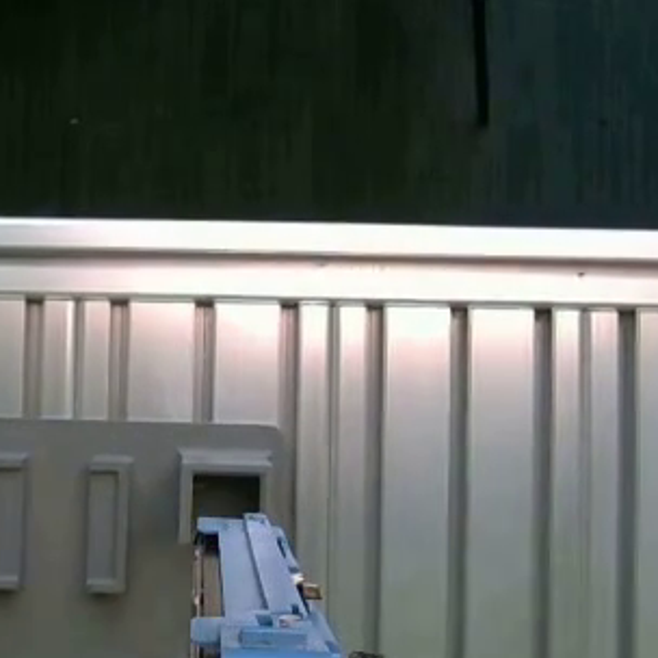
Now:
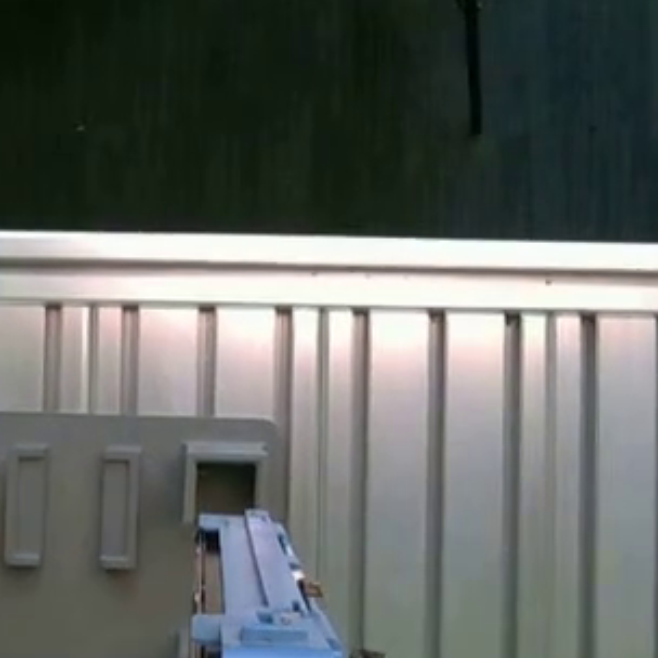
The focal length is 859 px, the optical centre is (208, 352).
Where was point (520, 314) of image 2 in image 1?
[551, 309]
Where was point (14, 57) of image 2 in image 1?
[5, 47]
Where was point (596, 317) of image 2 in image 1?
[635, 311]
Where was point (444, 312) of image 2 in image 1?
[468, 307]
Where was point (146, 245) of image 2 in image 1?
[137, 233]
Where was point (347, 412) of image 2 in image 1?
[360, 418]
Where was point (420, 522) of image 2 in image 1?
[442, 539]
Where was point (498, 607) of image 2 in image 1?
[528, 633]
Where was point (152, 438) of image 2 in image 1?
[144, 446]
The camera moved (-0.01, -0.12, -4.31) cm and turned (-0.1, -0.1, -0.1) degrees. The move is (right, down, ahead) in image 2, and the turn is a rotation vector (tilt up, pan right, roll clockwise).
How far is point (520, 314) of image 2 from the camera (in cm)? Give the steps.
Same point in image 1: (551, 309)
Lens distortion: small
Without the rotation = (551, 309) rotated by (0.1, 0.1, 0.1) degrees = (553, 308)
Disparity in x = 553 - 520 = 33 px
Pixels from centre = 553 - 208 = 345 px
Depth = (focal length * move right - pixels from centre * move ahead) / disparity = (859 * (-0.01) - 345 * (-4.31)) / 33 = (-8.59 - (-1486.95)) / 33 = 1478.36 / 33 = 44.8 cm
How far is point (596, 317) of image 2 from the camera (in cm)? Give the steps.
Same point in image 1: (635, 311)
Lens distortion: small
Without the rotation = (635, 311) rotated by (0.1, 0.1, 0.1) degrees = (637, 310)
Disparity in x = 637 - 596 = 41 px
Pixels from centre = 637 - 208 = 429 px
Depth = (focal length * move right - pixels from centre * move ahead) / disparity = (859 * (-0.01) - 429 * (-4.31)) / 41 = (-8.59 - (-1848.99)) / 41 = 1840.4 / 41 = 44.9 cm
